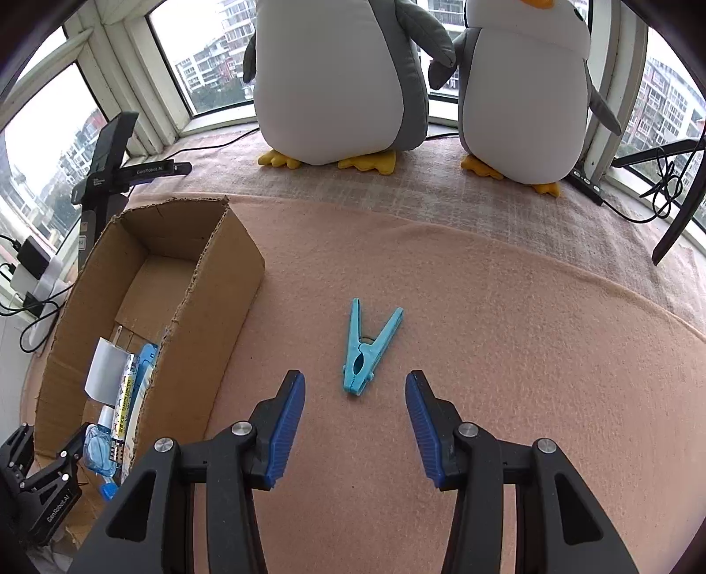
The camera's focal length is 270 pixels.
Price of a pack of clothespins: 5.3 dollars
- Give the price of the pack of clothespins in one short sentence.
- The pack of clothespins costs 5.3 dollars.
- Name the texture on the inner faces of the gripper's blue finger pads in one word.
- Ridged
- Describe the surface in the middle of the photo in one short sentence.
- It is a flat surface covered with a pinkish-tan cloth.
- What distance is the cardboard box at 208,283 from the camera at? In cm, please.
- 12.4 cm.
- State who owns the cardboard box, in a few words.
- Can't tell from the photo.
